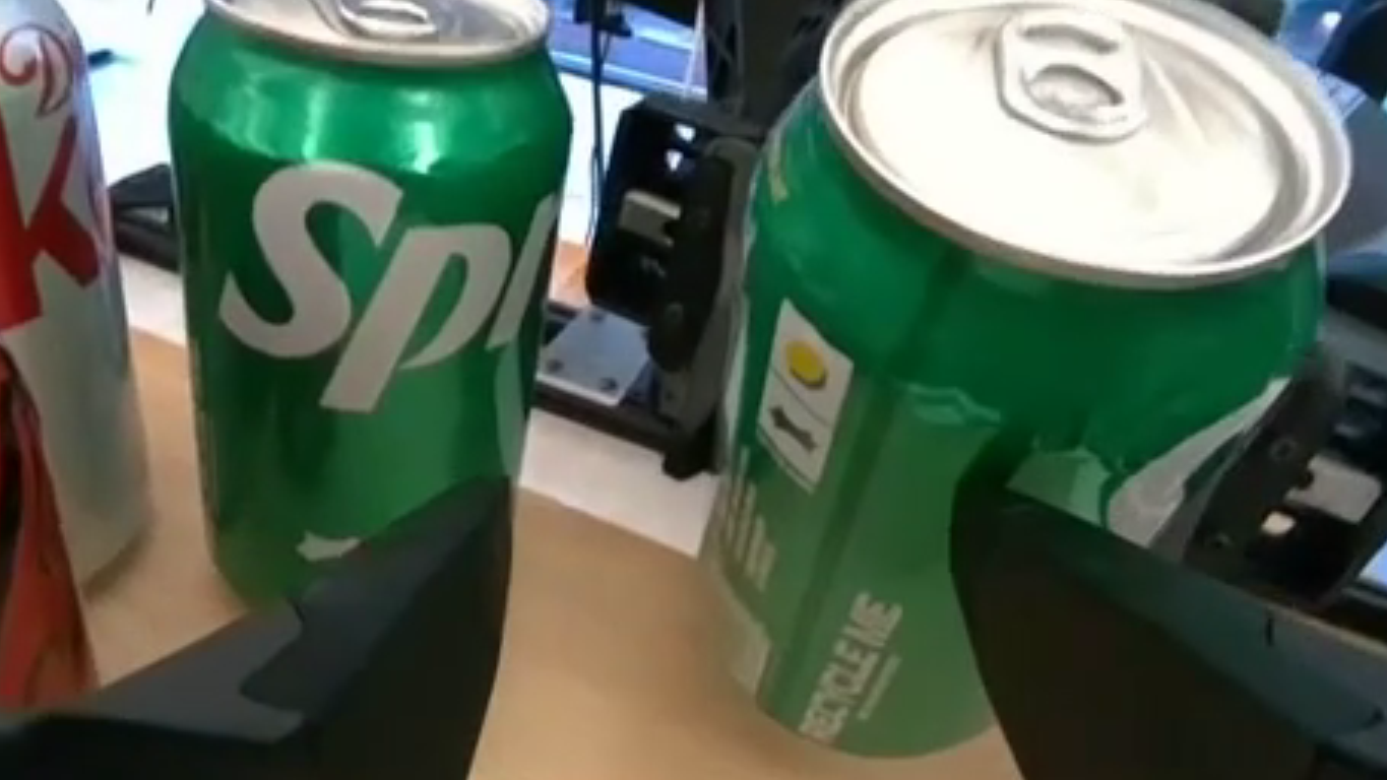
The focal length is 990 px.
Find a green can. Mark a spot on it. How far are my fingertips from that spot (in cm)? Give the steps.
Where the fingertips would meet: at (709, 524), depth ≈ 11.0 cm
Green can: at (1053, 184), depth ≈ 9.9 cm
Ahead = object depth − fingertip depth = 9.9 − 11.0 = -1.1 cm
Right of the fingertips ≈ 3.4 cm
Down from the fingertips ≈ -3.6 cm
Straight-line distance = √(ahead² + right² + down²) = √((-1.1)² + 3.4² + (-3.6)²) = 5.1 cm
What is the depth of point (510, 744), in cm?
18.8
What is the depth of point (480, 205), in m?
0.151
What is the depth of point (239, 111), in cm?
14.3
